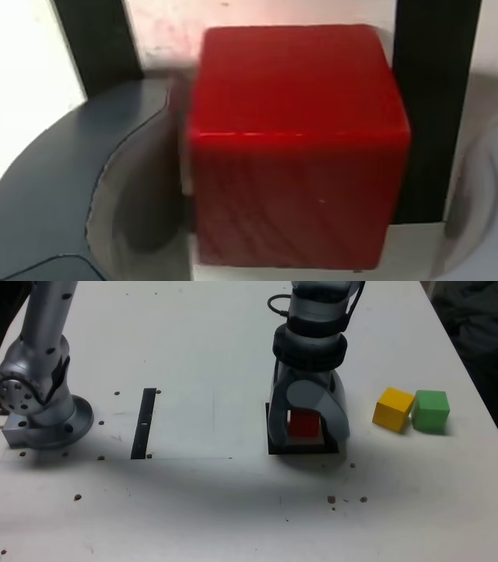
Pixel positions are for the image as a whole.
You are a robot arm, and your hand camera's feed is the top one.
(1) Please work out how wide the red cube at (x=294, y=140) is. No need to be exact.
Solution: 4 cm
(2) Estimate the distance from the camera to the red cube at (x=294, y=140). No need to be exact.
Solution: 10 cm
